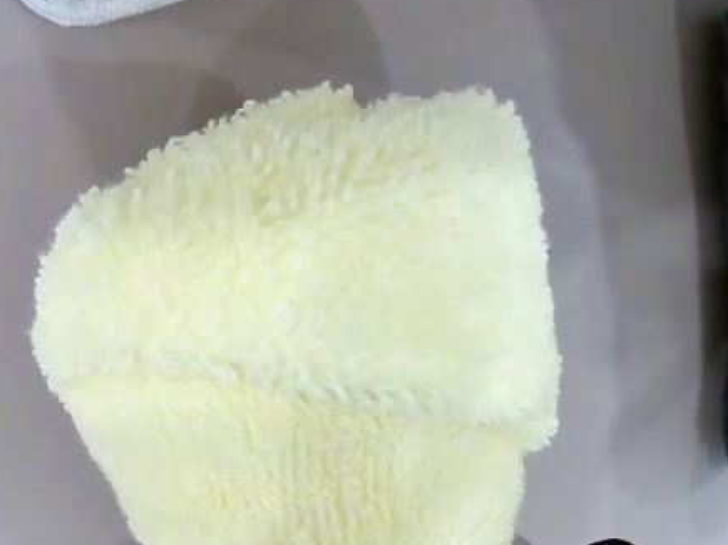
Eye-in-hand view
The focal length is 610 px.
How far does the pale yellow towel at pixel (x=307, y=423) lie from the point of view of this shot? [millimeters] ~74 mm
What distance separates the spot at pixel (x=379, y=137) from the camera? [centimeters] ~7.7 cm
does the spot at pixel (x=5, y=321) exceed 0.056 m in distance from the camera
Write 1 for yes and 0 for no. 1
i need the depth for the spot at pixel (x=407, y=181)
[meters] ~0.074 m
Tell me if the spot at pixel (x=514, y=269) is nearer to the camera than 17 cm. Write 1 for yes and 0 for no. 1
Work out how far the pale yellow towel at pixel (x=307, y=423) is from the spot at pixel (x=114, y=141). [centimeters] ~8.2 cm
